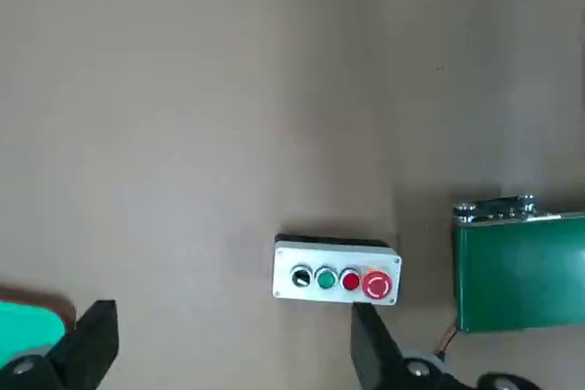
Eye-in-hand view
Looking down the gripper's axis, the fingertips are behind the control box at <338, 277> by 37 cm.
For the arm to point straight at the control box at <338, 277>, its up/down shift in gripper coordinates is 13 cm down.
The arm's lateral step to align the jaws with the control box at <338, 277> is 11 cm to the right.
